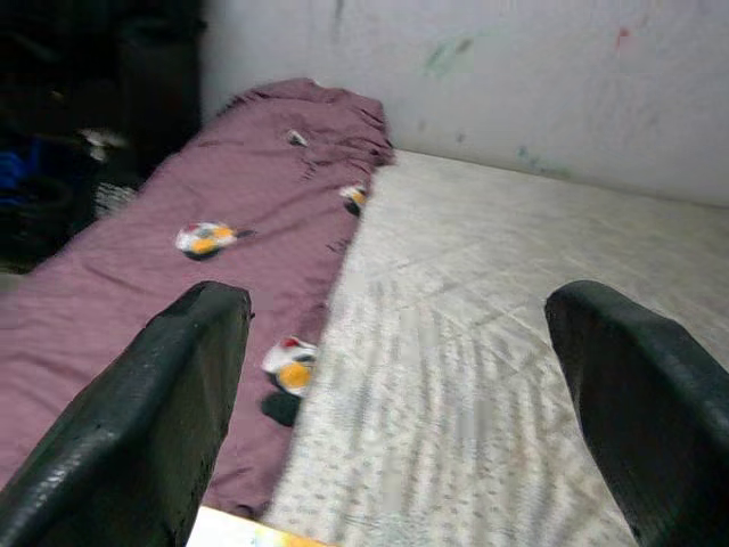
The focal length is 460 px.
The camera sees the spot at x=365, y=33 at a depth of 119.9 cm.
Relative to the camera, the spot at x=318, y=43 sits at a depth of 122.3 cm.
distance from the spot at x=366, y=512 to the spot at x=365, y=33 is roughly 113.0 cm
